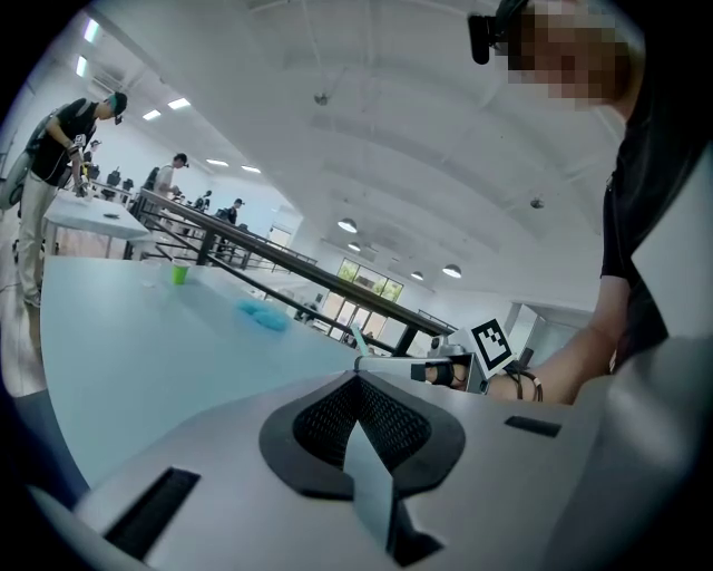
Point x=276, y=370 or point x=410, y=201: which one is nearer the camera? point x=276, y=370
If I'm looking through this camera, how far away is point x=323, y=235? 6.53 metres
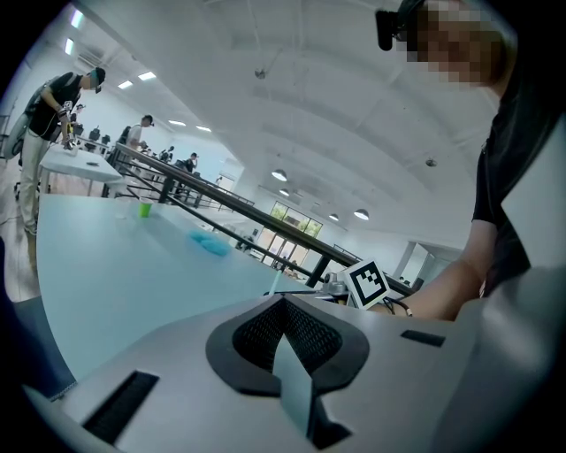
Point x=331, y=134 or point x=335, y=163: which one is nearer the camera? point x=331, y=134
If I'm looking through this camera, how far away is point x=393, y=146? 2.22 metres
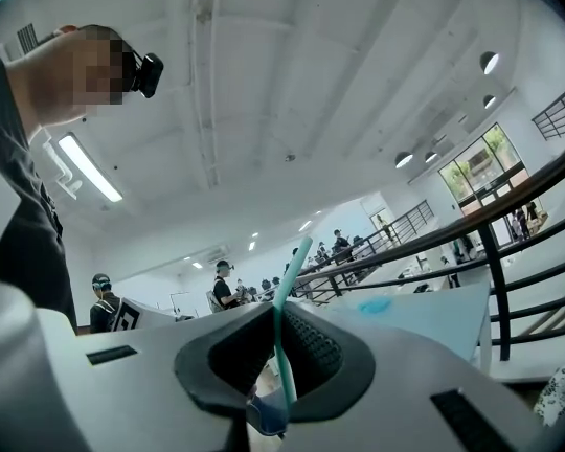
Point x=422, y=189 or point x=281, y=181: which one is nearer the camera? point x=281, y=181
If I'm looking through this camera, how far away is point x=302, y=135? 3.25 metres
